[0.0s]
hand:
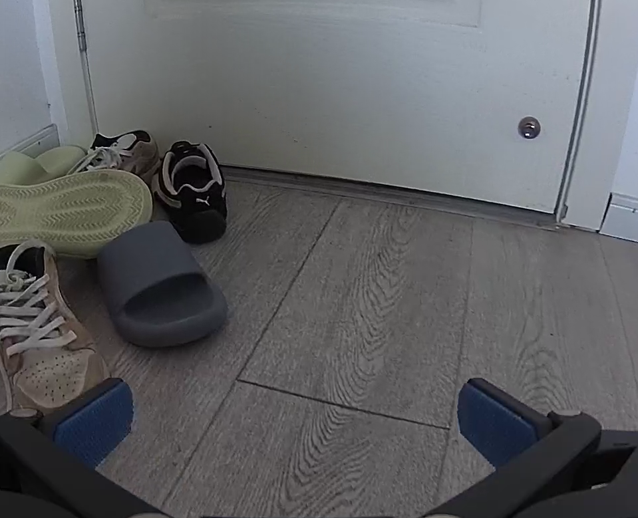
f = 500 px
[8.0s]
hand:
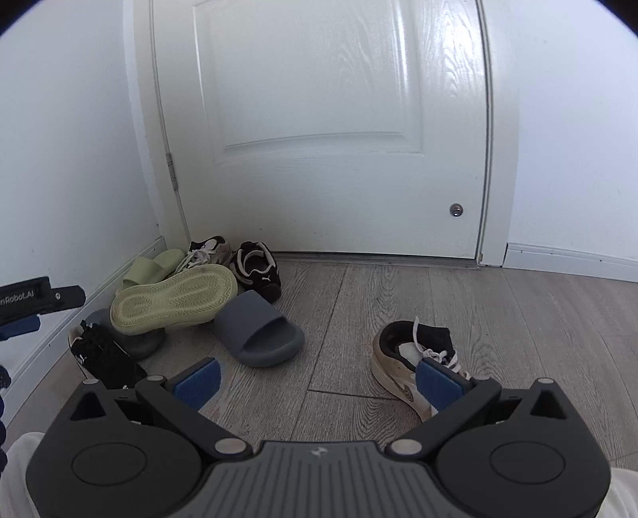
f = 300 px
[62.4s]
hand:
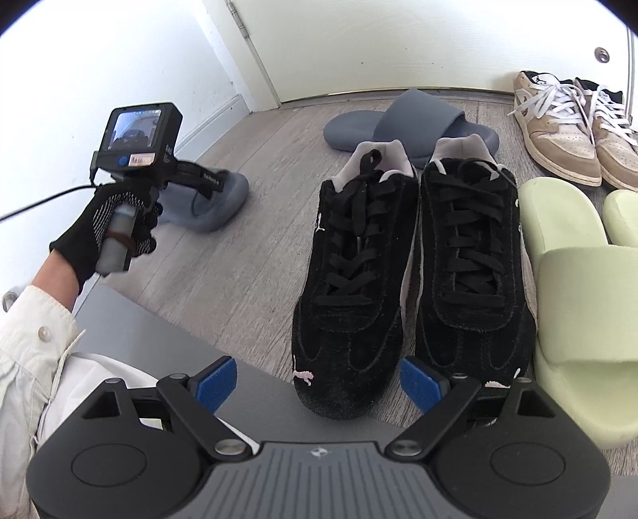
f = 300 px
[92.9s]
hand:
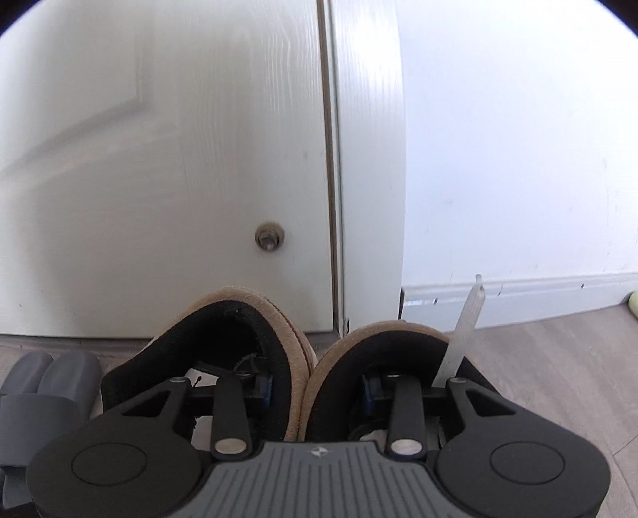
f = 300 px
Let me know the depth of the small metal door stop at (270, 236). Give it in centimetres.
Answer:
30.2
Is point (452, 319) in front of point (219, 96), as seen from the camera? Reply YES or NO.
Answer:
NO.
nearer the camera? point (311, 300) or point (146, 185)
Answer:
point (146, 185)
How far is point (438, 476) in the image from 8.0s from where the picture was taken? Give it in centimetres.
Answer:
4.6
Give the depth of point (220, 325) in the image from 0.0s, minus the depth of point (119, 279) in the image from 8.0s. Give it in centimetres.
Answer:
-20.9
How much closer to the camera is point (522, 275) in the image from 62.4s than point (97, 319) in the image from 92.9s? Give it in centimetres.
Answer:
16.9
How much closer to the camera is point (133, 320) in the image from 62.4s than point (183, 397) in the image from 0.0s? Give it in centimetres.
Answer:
7.7
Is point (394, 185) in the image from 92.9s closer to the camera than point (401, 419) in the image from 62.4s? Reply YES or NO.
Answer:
NO.
